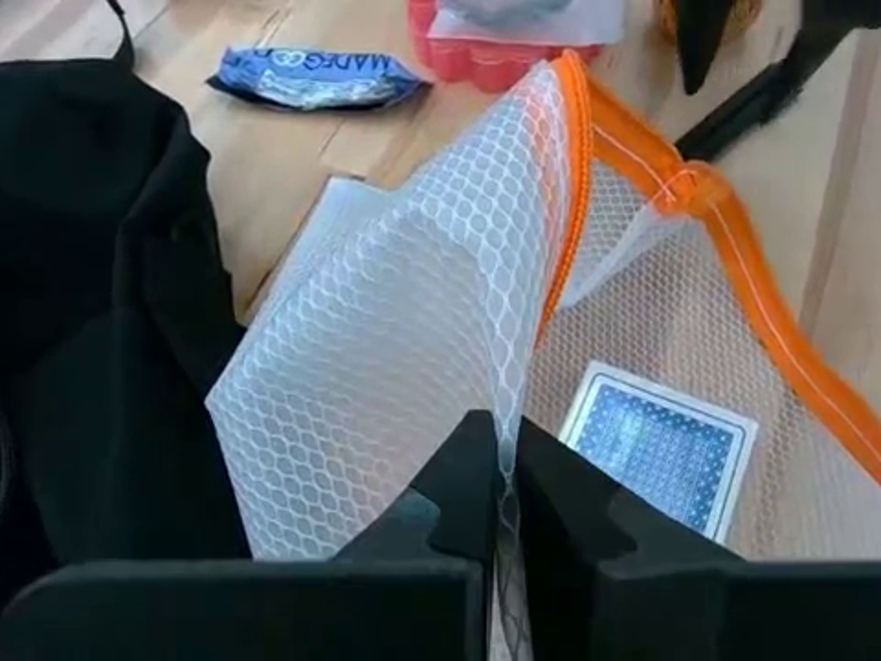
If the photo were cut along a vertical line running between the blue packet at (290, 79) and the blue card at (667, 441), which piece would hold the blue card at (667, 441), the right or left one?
right
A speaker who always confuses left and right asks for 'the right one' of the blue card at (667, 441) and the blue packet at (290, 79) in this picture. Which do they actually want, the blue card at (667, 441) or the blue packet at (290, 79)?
the blue packet
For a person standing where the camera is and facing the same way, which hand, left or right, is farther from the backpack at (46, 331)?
right
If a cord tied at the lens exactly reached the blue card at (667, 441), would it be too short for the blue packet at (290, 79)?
yes
